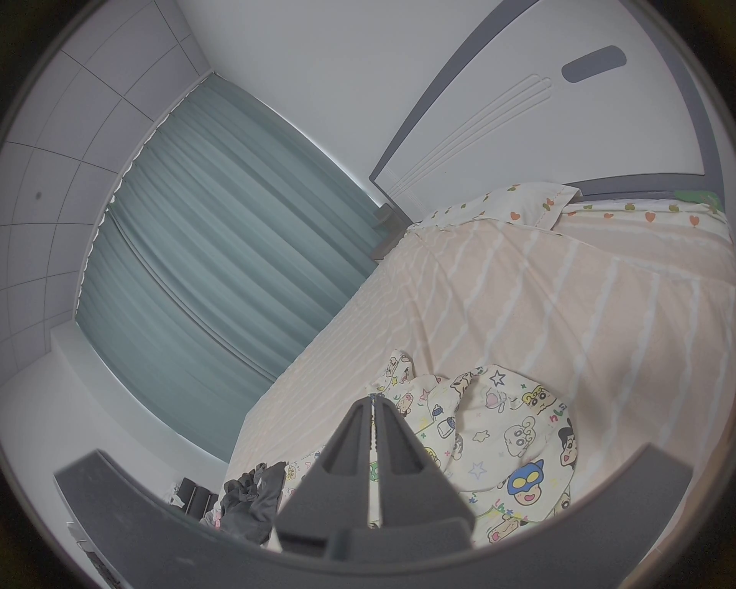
Of point (271,185) and point (462,458), the shallower in depth is point (462,458).
From the lens, point (361,212) is about 1.62 meters away.
The z-distance from the camera to point (227,388) is 1.55 meters.
The distance from the camera to point (505,335) is 0.29 meters.
Measured point to point, point (271,185) and point (360,279) are 1.08 meters apart.
